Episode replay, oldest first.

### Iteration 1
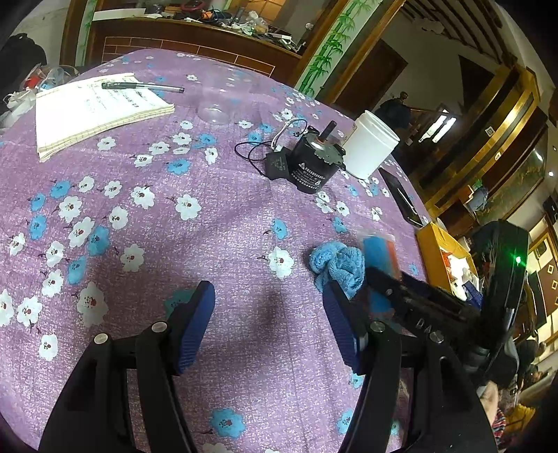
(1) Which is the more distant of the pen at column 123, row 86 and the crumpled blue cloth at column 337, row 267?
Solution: It's the pen.
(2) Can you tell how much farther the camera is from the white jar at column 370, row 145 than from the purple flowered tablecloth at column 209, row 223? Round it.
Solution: 14 cm behind.

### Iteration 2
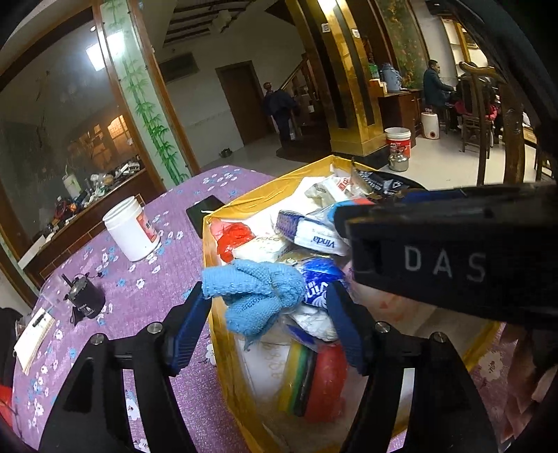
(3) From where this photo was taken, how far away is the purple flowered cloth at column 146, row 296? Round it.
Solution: The camera is 27 cm from the purple flowered cloth at column 146, row 296.
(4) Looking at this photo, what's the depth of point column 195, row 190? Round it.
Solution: Estimated at 60 cm.
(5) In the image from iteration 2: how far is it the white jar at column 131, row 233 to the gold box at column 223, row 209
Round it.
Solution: The distance is about 19 cm.
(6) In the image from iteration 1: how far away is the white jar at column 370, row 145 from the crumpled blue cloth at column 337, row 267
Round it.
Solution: 25 cm
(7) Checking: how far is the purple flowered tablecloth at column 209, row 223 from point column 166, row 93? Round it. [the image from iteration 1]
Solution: About 26 cm.
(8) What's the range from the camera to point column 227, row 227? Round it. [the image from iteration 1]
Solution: Point column 227, row 227 sits about 18 cm away.
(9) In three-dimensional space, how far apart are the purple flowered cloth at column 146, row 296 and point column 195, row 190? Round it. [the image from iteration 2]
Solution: Around 39 cm, point to point.
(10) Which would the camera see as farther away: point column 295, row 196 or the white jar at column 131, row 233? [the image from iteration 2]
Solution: Looks like the white jar at column 131, row 233.
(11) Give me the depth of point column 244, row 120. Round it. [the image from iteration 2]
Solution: Point column 244, row 120 sits about 457 cm away.
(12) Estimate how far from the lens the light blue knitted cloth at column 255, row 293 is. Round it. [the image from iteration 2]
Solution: 11 cm from the camera.
